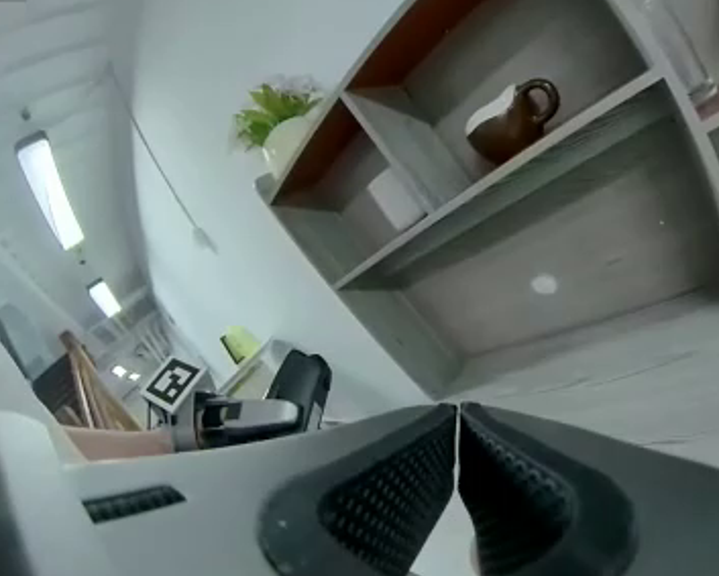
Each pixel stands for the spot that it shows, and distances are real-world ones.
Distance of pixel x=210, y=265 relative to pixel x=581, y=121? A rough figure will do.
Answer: 1.79 meters.
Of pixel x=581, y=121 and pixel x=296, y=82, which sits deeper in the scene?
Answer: Pixel x=296, y=82.
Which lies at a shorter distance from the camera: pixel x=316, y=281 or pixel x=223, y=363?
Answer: Pixel x=316, y=281.
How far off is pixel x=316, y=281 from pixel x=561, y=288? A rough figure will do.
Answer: 0.75 meters.
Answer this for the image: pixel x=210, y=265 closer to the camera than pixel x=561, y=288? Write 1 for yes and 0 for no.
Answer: 0
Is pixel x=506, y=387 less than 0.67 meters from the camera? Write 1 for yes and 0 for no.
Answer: 1
